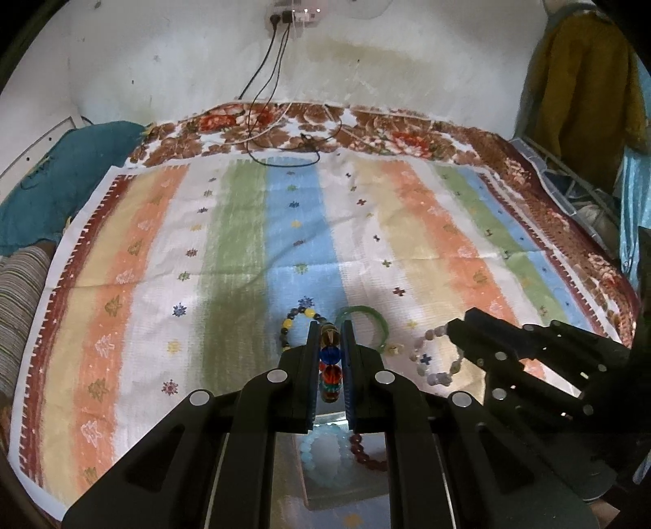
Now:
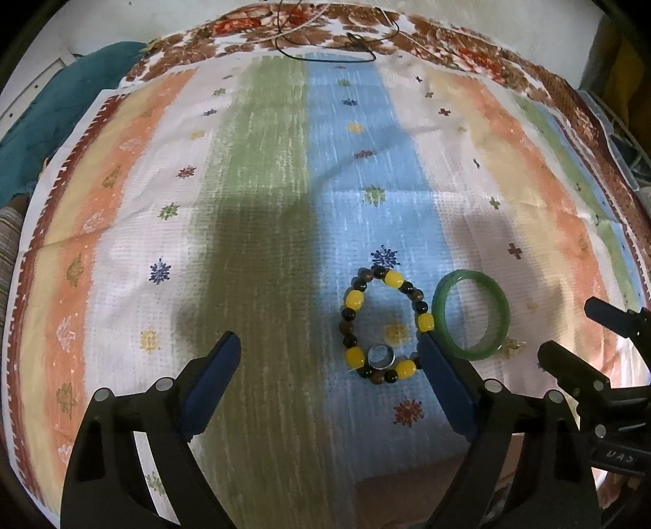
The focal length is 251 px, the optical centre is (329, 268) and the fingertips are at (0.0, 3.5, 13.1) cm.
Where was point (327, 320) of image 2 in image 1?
[273, 334]
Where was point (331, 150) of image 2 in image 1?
[279, 241]
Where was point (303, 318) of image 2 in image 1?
[260, 334]
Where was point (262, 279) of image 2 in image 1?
[238, 314]
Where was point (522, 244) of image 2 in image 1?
[406, 286]
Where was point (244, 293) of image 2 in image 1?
[229, 322]
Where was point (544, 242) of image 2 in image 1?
[429, 283]
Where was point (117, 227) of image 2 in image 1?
[148, 282]
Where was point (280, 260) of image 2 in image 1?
[248, 305]
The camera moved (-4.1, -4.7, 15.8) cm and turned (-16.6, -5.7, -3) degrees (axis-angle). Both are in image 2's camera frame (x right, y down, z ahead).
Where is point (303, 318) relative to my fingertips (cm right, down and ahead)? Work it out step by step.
In image 1: (260, 334)
Lens distortion: too large to triangulate
Depth ≈ 16.9 cm
Right of the camera = (x − centre x) × depth / focal length = (303 − 329) × 16.9 / 251 = -1.8 cm
Down from the camera = (y − centre y) × depth / focal length = (318 − 268) × 16.9 / 251 = 3.4 cm
From the fingertips = (right, down, depth) − fingertips = (-1.8, 3.4, 16.9) − (0.0, 3.5, 13.1) = (-1.8, -0.1, 3.8) cm
Would the fingertips close on that exact spot? no
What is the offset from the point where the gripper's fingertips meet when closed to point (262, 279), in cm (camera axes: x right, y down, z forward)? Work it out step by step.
In image 1: (238, 314)
Lens distortion: too large to triangulate
Depth ≈ 17.8 cm
Right of the camera = (x − centre x) × depth / focal length = (262 − 329) × 17.8 / 251 = -4.8 cm
Down from the camera = (y − centre y) × depth / focal length = (279 − 268) × 17.8 / 251 = 0.8 cm
From the fingertips = (right, down, depth) − fingertips = (-4.8, 0.8, 17.8) − (0.0, 3.5, 13.1) = (-4.8, -2.7, 4.7) cm
Would the fingertips close on that exact spot? no
